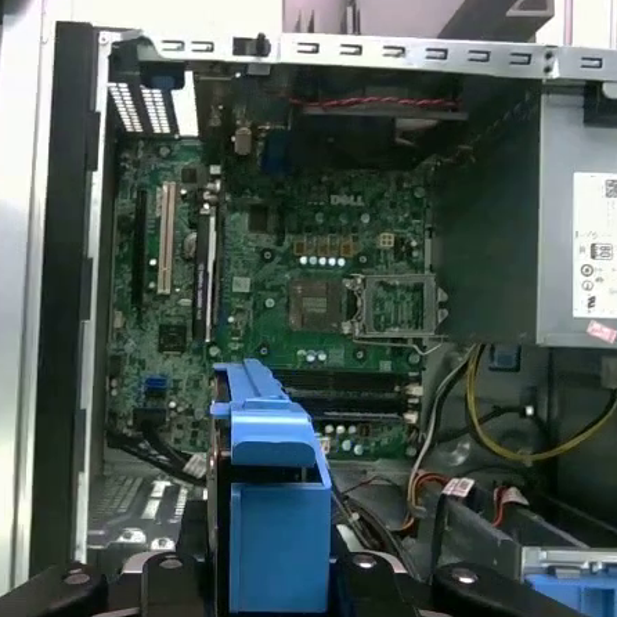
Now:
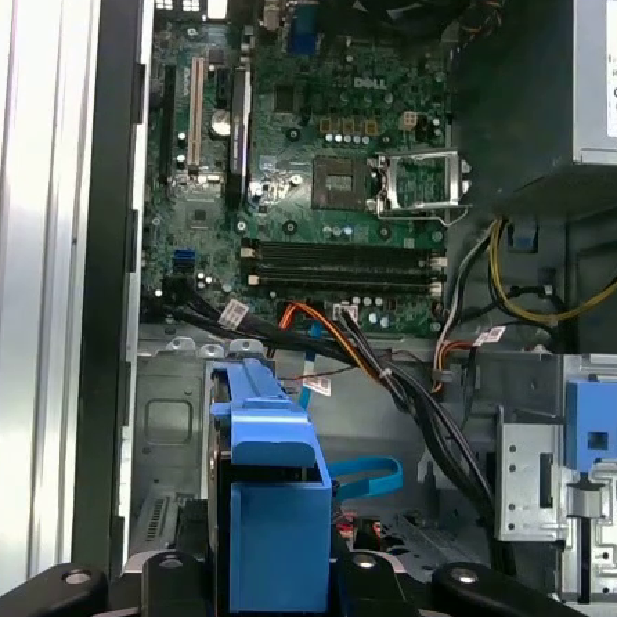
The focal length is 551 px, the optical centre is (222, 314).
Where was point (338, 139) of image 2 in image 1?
[313, 261]
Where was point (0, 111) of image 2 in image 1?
out of view
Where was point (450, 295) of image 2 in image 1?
[426, 420]
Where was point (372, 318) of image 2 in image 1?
[346, 446]
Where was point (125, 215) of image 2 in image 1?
[71, 417]
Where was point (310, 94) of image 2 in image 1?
[285, 213]
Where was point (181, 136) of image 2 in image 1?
[152, 259]
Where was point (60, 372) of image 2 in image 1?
hidden
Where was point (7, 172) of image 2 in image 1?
out of view
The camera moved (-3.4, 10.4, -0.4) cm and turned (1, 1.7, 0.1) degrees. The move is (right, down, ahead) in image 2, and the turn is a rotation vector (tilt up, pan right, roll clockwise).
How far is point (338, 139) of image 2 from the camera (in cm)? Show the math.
Match in image 1: (313, 261)
Lens distortion: small
With the camera's turn undone = (313, 261) rotated by (-1, -1.7, -0.1) degrees = (296, 271)
Disparity in y = 271 - 139 = 132 px
Pixels from centre = 271 - 314 = -43 px
Depth = (focal length × move down - pixels from centre × move ahead) / disparity = (551 × 10.4 - (-43) × (-0.4)) / 132 = (5730.4 - 17.2) / 132 = 5713.2 / 132 = 43.3 cm
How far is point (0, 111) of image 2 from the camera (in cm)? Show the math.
Match in image 1: out of view, so can't triangulate
Depth by eye ≈ 44.8 cm
